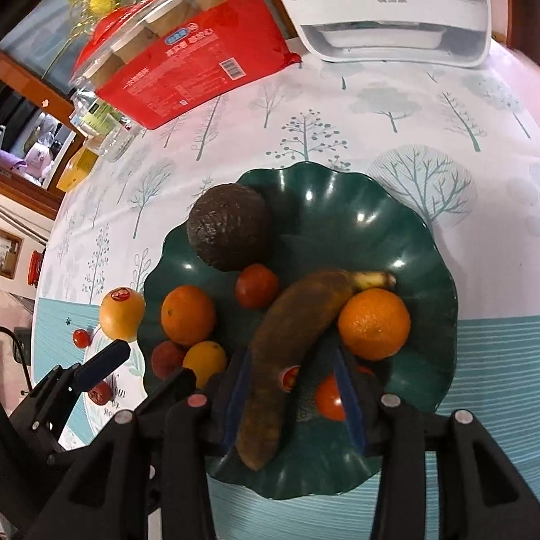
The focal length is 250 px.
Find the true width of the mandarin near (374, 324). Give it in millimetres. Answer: 40 millimetres
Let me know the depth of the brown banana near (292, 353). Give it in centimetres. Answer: 13.6 centimetres
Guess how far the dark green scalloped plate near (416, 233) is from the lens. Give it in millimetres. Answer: 140 millimetres
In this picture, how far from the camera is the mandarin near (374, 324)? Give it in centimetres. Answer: 12.5 centimetres
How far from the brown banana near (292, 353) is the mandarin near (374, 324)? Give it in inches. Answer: 1.8 inches
